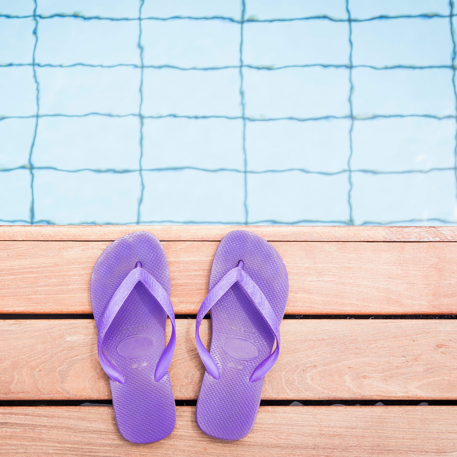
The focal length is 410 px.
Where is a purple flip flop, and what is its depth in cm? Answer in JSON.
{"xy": [135, 334], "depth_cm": 50.2}
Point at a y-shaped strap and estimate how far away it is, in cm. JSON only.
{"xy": [259, 304], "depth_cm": 47.0}
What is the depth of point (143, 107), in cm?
64.8
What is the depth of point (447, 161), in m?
0.653
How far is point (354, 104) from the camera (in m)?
0.656
